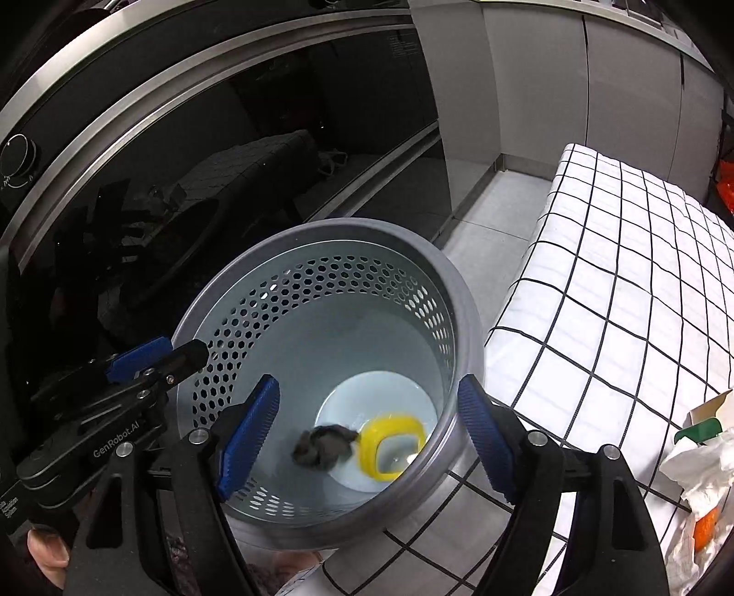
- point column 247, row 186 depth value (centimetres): 30
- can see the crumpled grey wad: YES
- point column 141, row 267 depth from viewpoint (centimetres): 24
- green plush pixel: Not visible
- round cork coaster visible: NO
